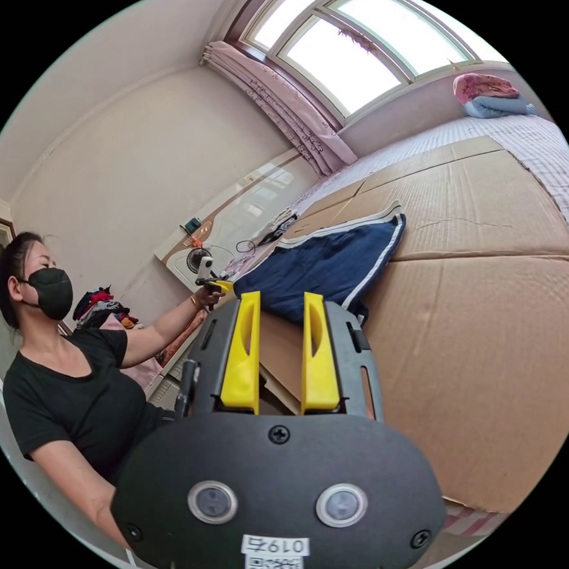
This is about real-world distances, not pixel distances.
- From the point at (131, 309), how far is the point at (209, 178)? Tell me briefly.
- approx 159.3 cm
- Tell me the distance from the viewpoint to the point at (419, 406). Answer in a sentence.
- It's roughly 11.5 cm from the lens.
- what depth is the point at (390, 324) at
Answer in a sentence.
- The camera is 20.7 cm from the point at (390, 324).
- Which is farther from the spot the photo was taken from, the point at (131, 309) or the point at (209, 178)? Answer in a sentence.
- The point at (209, 178) is the farther one.
- Is the point at (394, 423) less than 7 cm out from the lens?
- No.
- What's the distance to the point at (325, 385) from the camera position? Answer in a sentence.
- I'd say 6.3 cm.
